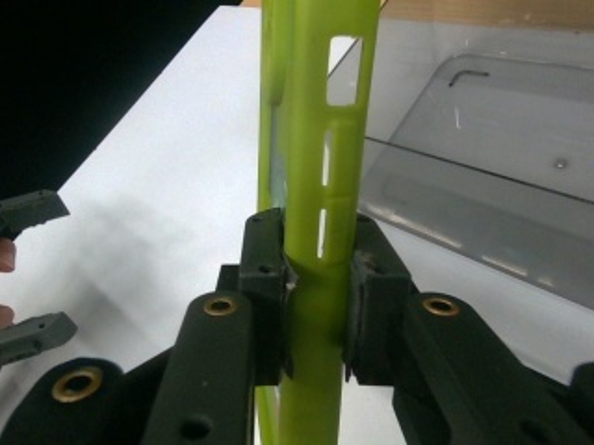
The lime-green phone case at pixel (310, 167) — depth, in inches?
3.1 in
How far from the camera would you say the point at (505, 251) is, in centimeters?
25.2 cm
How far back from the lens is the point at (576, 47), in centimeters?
30.6 cm
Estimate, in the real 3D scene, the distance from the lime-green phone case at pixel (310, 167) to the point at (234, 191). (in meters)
0.279 m
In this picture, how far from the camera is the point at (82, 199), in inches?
16.4 in
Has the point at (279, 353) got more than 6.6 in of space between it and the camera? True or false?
false
